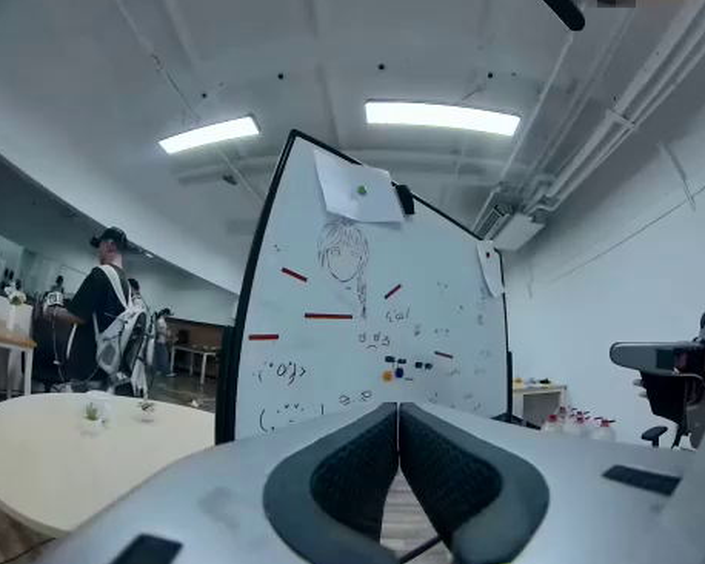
The distance between the camera and the surface at (536, 144) comes out to 191 centimetres.
The camera is separated from the surface at (531, 128) by 176 centimetres.
Of the surface at (313, 247) and the surface at (531, 389), the lower depth value goes to the surface at (313, 247).
The surface at (245, 113) appears at a camera distance of 245 centimetres.
Taking depth into account, the surface at (531, 389) and the surface at (313, 247) are 290 centimetres apart.
The distance from the surface at (536, 144) to the surface at (531, 128) is 24 centimetres.
The Euclidean distance from the surface at (245, 113) to the surface at (276, 104) measures 43 centimetres.
The camera is separated from the surface at (565, 292) by 225 centimetres.
